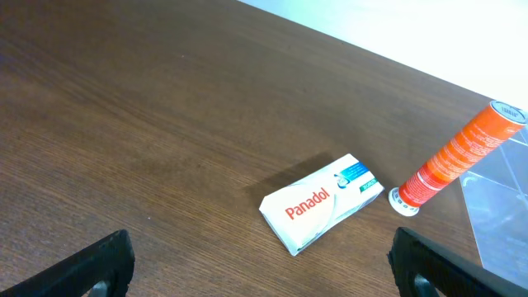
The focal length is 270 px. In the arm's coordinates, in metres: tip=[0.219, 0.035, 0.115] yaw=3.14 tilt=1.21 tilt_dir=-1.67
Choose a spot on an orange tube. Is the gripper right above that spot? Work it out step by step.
Orange tube: at (499, 120)
Going straight down, the gripper lands: below the picture
Error right in the picture ≈ 0.180 m
Error up in the picture ≈ 0.110 m
Picture right, in the arm's axes = (cos(yaw), sin(yaw)) = (cos(3.14), sin(3.14)) = (-1.000, 0.002)
Picture up, in the arm's axes = (-sin(yaw), cos(yaw)) = (-0.002, -1.000)
Move = error right · picture right + error up · picture up = 0.180 · (-1.000, 0.002) + 0.110 · (-0.002, -1.000) = (-0.180, -0.110) m
Target = tip + move = (0.219, 0.035) + (-0.180, -0.110) = (0.039, -0.075) m
Distance to move = √((-0.180)² + (-0.110)²) = 0.211 m
Lined up (within 0.02 m)? 0.211 ≥ 0.02, so no
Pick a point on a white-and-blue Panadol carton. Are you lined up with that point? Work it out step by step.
White-and-blue Panadol carton: at (303, 209)
Going straight down, the gripper lands: below the picture
Error right in the picture ≈ 0.060 m
Error up in the picture ≈ 0.077 m
Picture right, in the arm's axes = (cos(yaw), sin(yaw)) = (cos(3.14), sin(3.14)) = (-1.000, 0.002)
Picture up, in the arm's axes = (-sin(yaw), cos(yaw)) = (-0.002, -1.000)
Move = error right · picture right + error up · picture up = 0.060 · (-1.000, 0.002) + 0.077 · (-0.002, -1.000) = (-0.060, -0.077) m
Target = tip + move = (0.219, 0.035) + (-0.060, -0.077) = (0.159, -0.042) m
Distance to move = √((-0.060)² + (-0.077)²) = 0.098 m
Lined up (within 0.02 m)? 0.098 ≥ 0.02, so no
